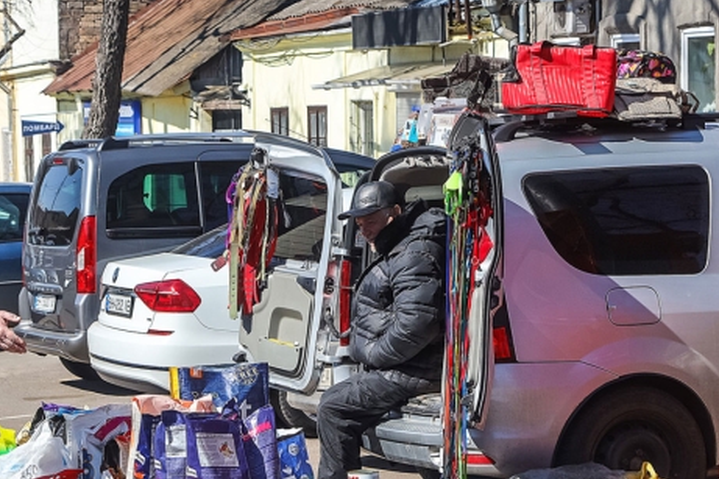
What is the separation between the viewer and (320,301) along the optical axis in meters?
8.41

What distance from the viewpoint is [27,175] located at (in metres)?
41.3

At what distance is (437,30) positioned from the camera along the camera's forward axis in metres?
20.9

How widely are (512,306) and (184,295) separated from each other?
392 centimetres

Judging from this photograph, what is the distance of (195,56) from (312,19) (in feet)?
21.5

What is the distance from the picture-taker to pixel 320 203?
996 cm

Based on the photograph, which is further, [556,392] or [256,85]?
[256,85]

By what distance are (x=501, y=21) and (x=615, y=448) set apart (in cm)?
1372

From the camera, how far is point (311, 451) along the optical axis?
33.2ft

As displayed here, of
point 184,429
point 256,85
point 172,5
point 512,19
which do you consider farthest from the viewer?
point 172,5

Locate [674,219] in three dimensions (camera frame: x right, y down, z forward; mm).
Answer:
(1641, -106, 7846)

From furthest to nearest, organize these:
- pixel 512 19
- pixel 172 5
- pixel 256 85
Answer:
pixel 172 5
pixel 256 85
pixel 512 19

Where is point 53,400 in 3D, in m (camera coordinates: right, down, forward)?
(-2.57, 1.35, 12.73)

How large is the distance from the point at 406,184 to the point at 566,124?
1251mm

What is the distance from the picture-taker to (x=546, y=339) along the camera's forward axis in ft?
24.0

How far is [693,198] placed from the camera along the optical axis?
26.0 feet

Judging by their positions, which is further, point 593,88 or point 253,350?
point 253,350

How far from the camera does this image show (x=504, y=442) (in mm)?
7271

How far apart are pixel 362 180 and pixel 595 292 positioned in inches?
57.9

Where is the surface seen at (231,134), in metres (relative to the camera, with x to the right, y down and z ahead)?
(-1.14, -0.93, 13.56)

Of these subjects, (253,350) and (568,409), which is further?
(253,350)

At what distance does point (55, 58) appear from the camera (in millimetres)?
39102

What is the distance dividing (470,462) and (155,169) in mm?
6313
